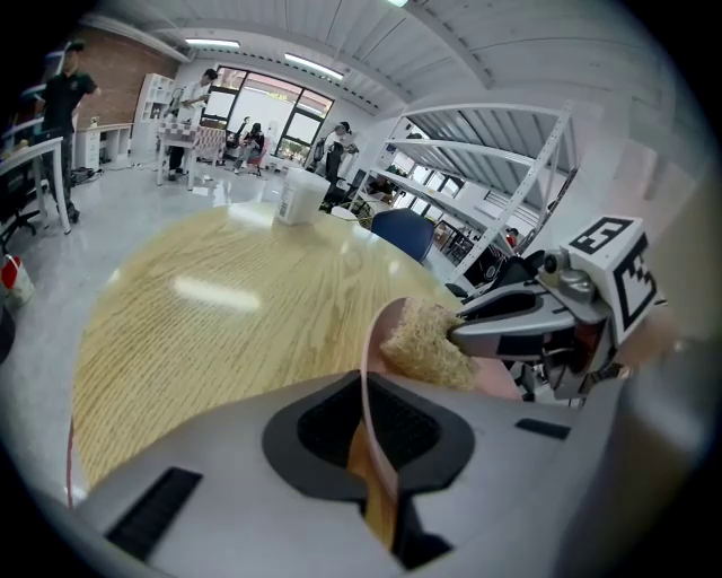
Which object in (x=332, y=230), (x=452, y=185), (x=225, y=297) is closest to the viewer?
(x=225, y=297)

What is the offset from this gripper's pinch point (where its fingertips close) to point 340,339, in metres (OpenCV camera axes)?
(-0.025, -0.007, 0.039)

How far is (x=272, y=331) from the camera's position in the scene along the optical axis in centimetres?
12.2

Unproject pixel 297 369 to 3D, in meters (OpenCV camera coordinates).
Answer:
(-0.044, 0.058, 0.110)

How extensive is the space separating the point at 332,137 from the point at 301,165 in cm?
244.2

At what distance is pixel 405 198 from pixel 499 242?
5.659 metres

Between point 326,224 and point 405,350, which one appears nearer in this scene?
point 405,350

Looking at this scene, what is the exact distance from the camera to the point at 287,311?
0.142 metres

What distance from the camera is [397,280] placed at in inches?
11.93

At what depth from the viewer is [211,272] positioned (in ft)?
0.415

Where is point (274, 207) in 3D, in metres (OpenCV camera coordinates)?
(-0.158, -0.152, 0.283)

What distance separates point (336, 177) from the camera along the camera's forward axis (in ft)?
7.508

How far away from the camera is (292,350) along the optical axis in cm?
11.9

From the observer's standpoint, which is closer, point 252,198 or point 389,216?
point 389,216

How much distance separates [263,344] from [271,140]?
5788 millimetres

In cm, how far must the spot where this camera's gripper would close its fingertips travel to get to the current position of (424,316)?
6.1

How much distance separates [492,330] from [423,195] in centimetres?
178.7

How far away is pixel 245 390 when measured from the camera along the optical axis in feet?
0.274

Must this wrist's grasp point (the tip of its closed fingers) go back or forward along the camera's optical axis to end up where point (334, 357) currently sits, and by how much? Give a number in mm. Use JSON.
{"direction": "forward", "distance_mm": 23}

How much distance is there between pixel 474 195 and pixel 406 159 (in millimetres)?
2794

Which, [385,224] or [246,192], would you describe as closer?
[385,224]

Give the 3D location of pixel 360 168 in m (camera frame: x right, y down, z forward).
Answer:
(0.038, -3.496, 4.405)

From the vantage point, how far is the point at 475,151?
0.827 m

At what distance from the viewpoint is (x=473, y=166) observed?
111.4 cm

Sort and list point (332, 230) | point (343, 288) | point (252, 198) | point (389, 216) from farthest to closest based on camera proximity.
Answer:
1. point (252, 198)
2. point (389, 216)
3. point (332, 230)
4. point (343, 288)

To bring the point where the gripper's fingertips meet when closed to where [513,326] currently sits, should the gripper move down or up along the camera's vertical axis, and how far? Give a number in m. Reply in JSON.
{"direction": "up", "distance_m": 0.025}

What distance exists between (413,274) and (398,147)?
225.8cm
